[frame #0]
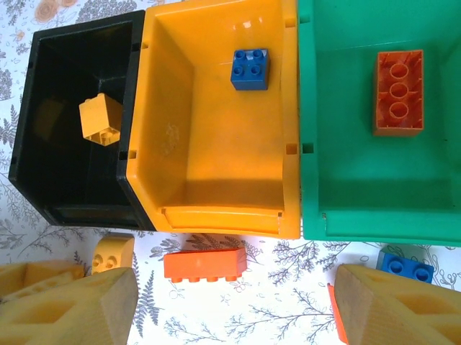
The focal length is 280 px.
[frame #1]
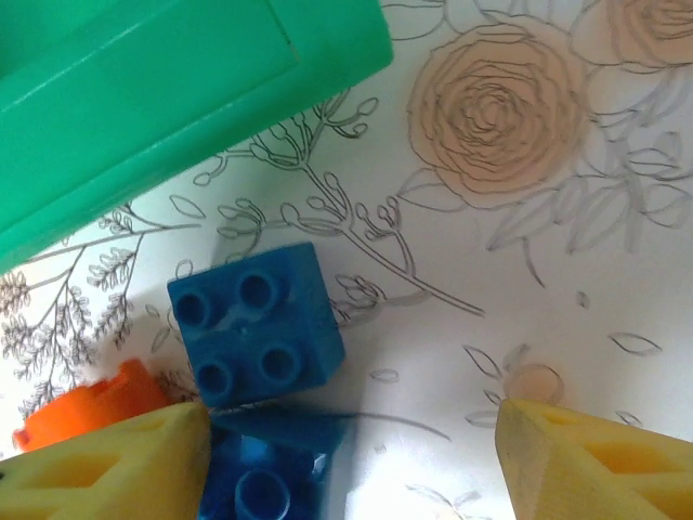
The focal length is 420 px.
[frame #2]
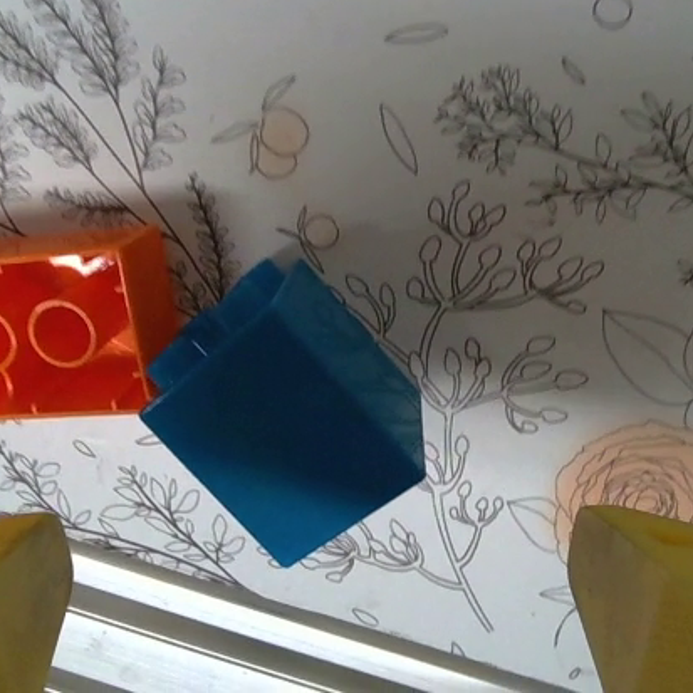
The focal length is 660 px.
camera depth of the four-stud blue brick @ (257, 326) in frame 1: 0.09 m
